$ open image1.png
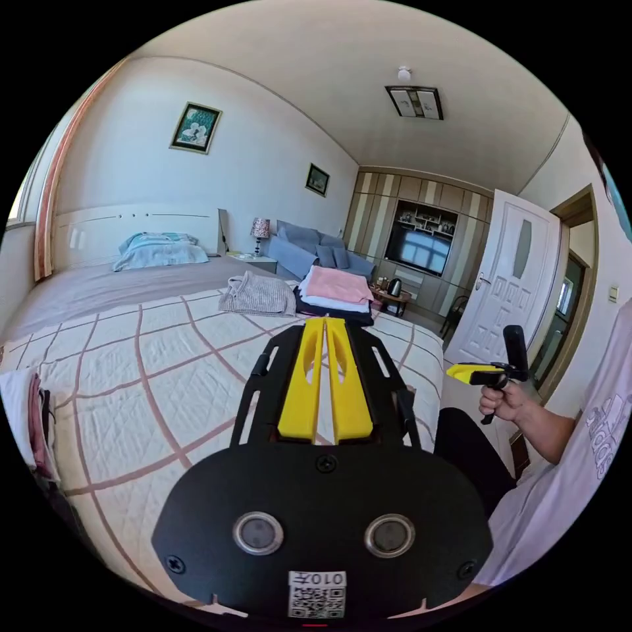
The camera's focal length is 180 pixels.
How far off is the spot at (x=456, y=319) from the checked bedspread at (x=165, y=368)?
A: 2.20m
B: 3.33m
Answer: B
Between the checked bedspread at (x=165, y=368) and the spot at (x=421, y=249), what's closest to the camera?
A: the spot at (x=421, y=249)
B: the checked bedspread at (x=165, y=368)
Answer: B
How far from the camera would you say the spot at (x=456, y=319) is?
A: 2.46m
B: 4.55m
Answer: A
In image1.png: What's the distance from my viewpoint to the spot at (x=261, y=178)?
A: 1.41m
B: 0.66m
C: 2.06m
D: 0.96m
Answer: C
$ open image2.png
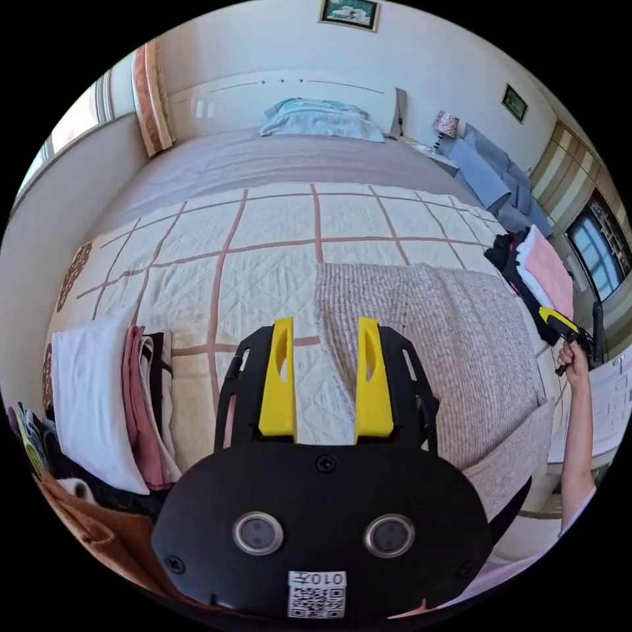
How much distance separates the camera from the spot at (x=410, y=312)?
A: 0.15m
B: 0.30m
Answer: B
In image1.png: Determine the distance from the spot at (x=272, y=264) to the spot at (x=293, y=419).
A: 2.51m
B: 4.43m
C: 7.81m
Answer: A
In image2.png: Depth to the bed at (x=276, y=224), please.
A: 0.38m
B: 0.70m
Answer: A
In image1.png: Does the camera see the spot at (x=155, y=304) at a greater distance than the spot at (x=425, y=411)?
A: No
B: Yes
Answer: B
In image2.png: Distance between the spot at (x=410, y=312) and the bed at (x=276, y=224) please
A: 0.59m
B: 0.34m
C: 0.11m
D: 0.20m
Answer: B
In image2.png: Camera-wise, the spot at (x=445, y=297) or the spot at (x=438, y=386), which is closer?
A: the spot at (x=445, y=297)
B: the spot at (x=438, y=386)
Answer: B
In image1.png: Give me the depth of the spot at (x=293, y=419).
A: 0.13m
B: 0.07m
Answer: B
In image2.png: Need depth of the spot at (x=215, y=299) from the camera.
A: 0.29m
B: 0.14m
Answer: A
